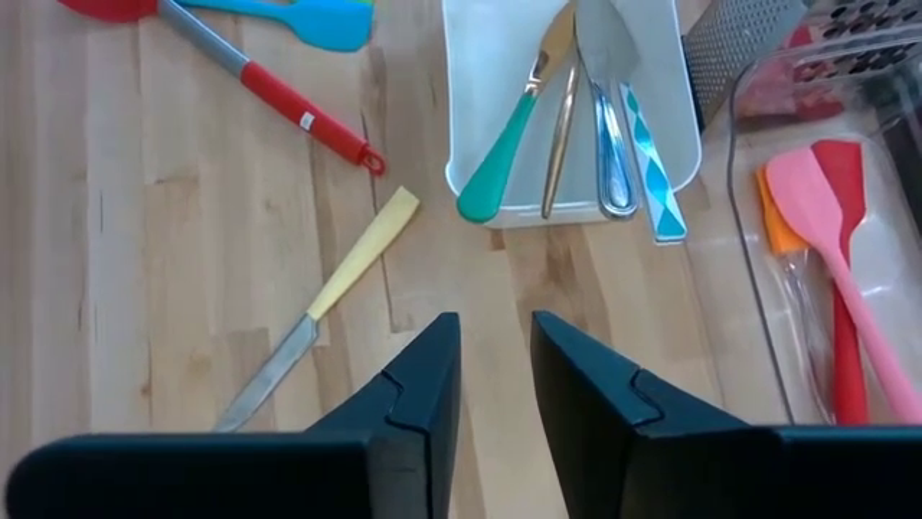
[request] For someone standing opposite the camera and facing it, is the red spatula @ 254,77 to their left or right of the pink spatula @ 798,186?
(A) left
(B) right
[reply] B
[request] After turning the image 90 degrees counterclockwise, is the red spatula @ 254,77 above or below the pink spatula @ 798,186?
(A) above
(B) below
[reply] B
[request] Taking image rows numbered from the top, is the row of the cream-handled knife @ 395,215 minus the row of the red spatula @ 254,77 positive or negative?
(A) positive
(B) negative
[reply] A
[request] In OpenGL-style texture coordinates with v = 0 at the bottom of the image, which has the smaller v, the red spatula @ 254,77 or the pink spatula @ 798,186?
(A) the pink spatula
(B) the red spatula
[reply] A
